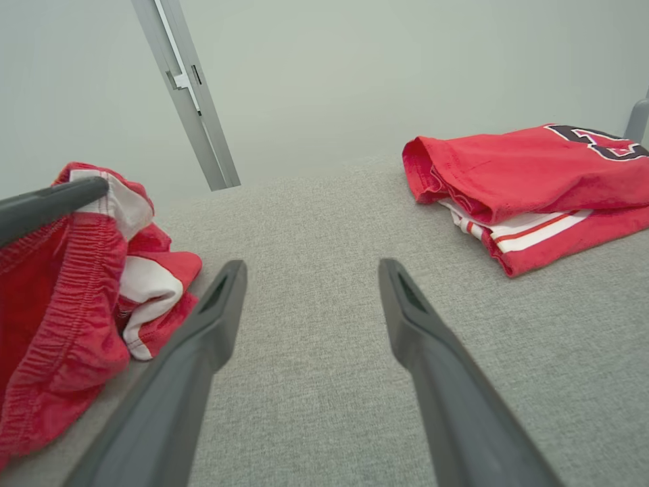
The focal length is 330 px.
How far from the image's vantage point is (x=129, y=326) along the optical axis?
0.708 feet

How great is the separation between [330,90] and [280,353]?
0.602 metres

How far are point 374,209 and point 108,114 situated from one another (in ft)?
2.113

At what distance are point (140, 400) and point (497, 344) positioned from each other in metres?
0.194

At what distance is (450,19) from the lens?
2.062 feet

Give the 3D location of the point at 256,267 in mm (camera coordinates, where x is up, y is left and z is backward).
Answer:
(-21, 57, -280)

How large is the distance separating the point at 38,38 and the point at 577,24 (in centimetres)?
103.6

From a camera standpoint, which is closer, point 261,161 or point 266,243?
point 266,243

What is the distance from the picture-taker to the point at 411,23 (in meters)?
0.626

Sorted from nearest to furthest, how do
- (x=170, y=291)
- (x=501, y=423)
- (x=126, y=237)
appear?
1. (x=501, y=423)
2. (x=126, y=237)
3. (x=170, y=291)

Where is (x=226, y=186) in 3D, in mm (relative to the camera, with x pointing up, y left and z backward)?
(134, 230, -772)

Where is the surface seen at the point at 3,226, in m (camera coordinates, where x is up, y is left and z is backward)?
(0.007, 0.136, -0.129)

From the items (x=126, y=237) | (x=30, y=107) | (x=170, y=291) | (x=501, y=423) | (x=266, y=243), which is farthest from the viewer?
(x=30, y=107)

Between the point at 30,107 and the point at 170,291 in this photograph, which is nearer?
the point at 170,291

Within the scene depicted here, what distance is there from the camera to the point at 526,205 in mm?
239

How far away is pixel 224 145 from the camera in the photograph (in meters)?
0.716

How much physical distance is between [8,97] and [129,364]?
0.752 m

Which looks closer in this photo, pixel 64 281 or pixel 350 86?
pixel 64 281

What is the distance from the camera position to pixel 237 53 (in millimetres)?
619

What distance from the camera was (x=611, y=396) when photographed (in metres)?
0.169

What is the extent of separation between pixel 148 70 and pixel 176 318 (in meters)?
0.604

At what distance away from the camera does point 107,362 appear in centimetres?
17.3

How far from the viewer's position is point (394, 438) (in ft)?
0.550
